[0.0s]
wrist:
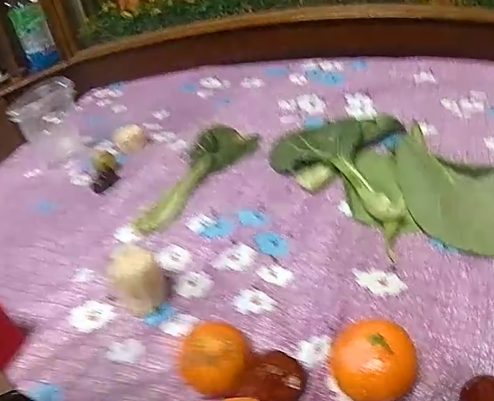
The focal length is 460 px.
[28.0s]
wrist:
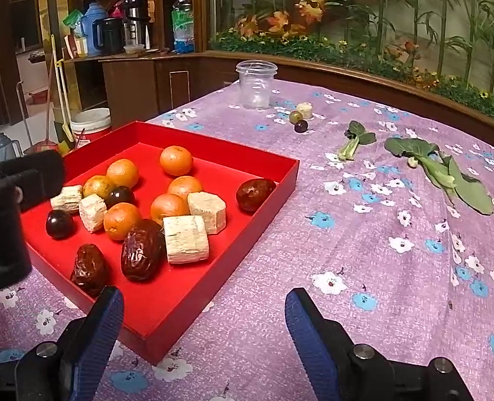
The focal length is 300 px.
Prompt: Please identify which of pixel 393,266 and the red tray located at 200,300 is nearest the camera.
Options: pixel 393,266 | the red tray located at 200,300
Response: the red tray located at 200,300

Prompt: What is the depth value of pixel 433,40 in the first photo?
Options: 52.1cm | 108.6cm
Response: 108.6cm

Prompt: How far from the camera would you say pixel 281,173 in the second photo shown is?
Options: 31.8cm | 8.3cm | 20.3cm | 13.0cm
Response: 31.8cm

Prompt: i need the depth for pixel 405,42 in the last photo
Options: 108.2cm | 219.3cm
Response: 108.2cm

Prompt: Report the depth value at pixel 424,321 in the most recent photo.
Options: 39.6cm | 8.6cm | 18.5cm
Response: 18.5cm

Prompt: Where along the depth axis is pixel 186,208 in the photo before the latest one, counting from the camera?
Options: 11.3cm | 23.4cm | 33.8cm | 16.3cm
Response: 33.8cm

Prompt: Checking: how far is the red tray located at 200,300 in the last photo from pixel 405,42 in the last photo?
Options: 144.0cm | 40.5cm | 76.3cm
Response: 144.0cm

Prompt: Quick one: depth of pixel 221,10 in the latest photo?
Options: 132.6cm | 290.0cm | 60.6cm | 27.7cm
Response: 132.6cm

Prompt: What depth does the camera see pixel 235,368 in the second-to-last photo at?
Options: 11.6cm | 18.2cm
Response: 18.2cm

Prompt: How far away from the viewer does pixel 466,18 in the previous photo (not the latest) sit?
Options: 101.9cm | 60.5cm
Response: 101.9cm

